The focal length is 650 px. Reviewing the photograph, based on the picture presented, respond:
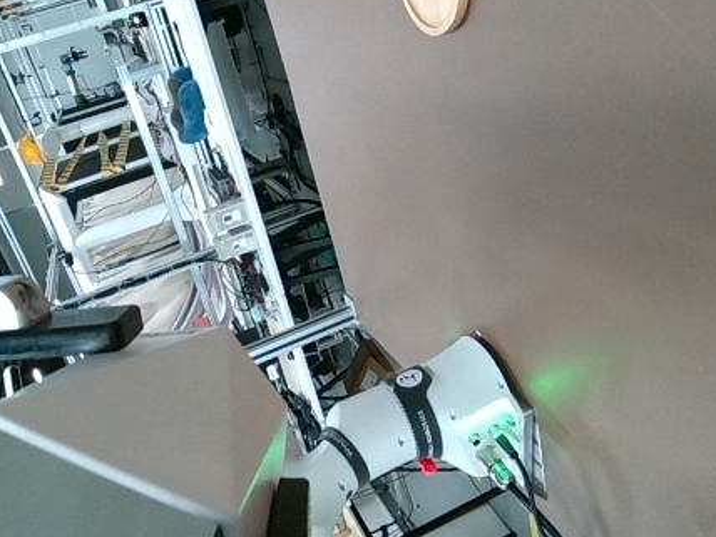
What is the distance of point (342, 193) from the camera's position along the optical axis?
53.98 inches

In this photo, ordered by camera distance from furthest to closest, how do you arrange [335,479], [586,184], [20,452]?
[335,479]
[586,184]
[20,452]

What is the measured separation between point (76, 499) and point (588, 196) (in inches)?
21.72

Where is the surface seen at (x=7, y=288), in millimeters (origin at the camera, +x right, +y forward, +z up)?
(-117, 207, -7)

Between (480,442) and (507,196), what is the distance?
35.6 cm

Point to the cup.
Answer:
(56, 474)

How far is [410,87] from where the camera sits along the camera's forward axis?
88.2 centimetres

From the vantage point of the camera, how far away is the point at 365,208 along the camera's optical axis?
4.129 ft

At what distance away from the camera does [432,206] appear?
958mm

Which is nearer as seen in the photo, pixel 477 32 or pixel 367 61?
pixel 477 32

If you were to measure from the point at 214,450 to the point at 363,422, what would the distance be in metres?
0.778

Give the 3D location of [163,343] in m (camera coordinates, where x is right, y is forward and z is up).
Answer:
(-0.056, 0.182, -0.022)

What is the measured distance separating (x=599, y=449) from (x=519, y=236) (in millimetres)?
261

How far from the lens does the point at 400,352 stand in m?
1.391

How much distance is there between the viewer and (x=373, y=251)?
131.2 cm

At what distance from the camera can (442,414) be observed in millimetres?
894

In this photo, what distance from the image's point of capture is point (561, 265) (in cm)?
69.6

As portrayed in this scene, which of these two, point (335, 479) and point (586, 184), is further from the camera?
point (335, 479)
